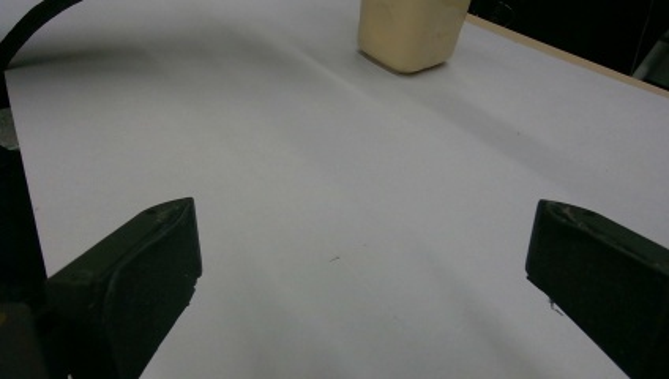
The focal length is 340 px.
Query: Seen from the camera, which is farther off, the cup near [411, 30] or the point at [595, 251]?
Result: the cup near [411, 30]
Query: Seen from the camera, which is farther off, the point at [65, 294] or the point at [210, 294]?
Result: the point at [210, 294]
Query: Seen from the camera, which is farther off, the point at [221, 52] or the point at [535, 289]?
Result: the point at [221, 52]
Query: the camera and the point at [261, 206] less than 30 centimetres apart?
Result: yes
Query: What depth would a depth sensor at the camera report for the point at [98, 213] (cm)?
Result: ~18.8 centimetres
